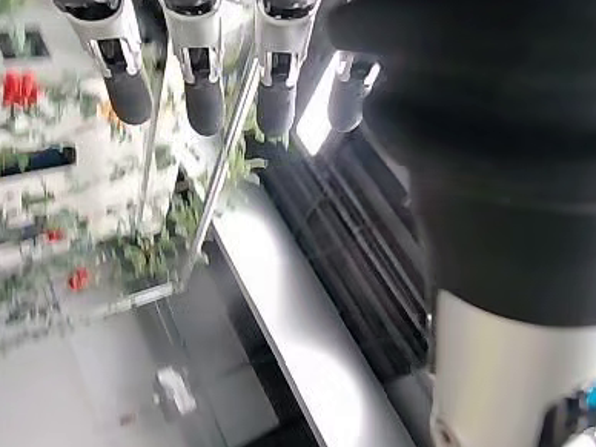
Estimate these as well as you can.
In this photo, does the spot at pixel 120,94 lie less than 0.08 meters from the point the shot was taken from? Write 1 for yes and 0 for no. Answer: 0
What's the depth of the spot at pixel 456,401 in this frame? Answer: Roughly 9.0 centimeters
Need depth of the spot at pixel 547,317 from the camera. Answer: Roughly 7.4 centimeters
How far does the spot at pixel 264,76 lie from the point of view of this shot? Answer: Roughly 16.6 centimeters
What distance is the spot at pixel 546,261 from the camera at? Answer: Roughly 7.0 centimeters
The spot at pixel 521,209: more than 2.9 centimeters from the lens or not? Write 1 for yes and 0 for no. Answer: 1
